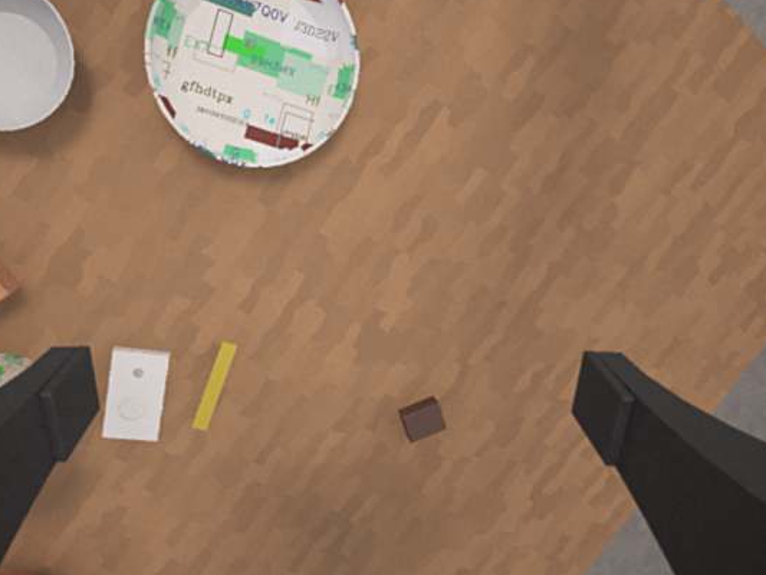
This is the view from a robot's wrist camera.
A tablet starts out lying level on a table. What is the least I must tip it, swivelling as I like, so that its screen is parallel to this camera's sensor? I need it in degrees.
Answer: 22 degrees.
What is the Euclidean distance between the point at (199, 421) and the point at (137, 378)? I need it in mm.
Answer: 63mm.
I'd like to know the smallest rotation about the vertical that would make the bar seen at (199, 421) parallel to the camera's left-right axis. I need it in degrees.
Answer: 67 degrees.
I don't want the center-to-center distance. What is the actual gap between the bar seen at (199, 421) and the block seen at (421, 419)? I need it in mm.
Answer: 157mm.
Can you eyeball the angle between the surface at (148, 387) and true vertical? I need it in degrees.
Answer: 90 degrees.
